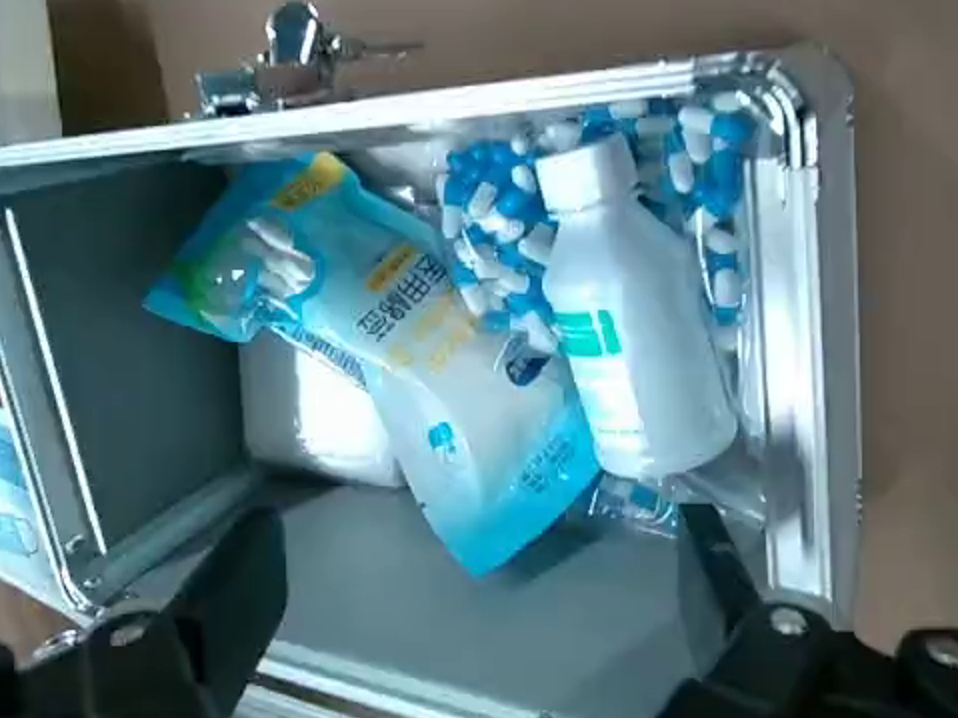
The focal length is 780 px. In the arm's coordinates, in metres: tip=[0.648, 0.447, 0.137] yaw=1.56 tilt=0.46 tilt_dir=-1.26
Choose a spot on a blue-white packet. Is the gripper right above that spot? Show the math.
Blue-white packet: pixel (301, 255)
Going straight down, the gripper lands at: (614, 374)
Gap right in the image ~ -0.113 m
Gap up in the image ~ 0.024 m
Image right, in the arm's axes = (cos(yaw), sin(yaw)) = (cos(1.56), sin(1.56)) = (0.011, 1.000)
Image up, in the arm's axes = (-sin(yaw), cos(yaw)) = (-1.000, 0.011)
Move = gap right * image right + gap up * image up = -0.113 * (0.011, 1.000) + 0.024 * (-1.000, 0.011) = (-0.025, -0.113) m
Target = tip + move = (0.648, 0.447) + (-0.025, -0.113) = (0.623, 0.334) m
Distance to move = sqrt((-0.025)**2 + (-0.113)**2) = 0.116 m
Lined up (within 0.02 m)? 0.116 >= 0.02, so no
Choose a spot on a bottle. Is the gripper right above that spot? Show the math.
Bottle: pixel (621, 281)
Going straight down, the gripper lands at: (614, 374)
Gap right in the image ~ 0.001 m
Gap up in the image ~ 0.027 m
Image right, in the arm's axes = (cos(yaw), sin(yaw)) = (cos(1.56), sin(1.56)) = (0.011, 1.000)
Image up, in the arm's axes = (-sin(yaw), cos(yaw)) = (-1.000, 0.011)
Move = gap right * image right + gap up * image up = 0.001 * (0.011, 1.000) + 0.027 * (-1.000, 0.011) = (-0.027, 0.001) m
Target = tip + move = (0.648, 0.447) + (-0.027, 0.001) = (0.621, 0.448) m
Distance to move = sqrt((-0.027)**2 + 0.001**2) = 0.027 m
Lined up (within 0.02 m)? 0.027 >= 0.02, so no
